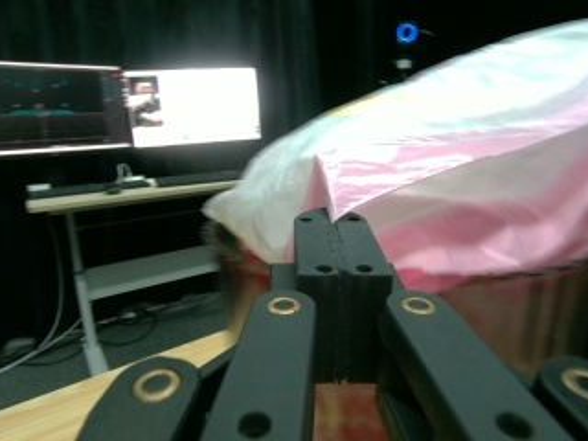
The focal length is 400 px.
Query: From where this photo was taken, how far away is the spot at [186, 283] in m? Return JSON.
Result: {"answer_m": 2.2}
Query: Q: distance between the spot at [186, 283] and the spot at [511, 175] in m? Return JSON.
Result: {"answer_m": 2.2}
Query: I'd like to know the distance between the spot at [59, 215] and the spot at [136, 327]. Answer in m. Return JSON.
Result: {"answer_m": 0.6}
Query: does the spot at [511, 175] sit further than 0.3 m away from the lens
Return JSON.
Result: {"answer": false}
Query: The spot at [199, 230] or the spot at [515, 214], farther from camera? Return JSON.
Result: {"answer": "spot at [199, 230]"}
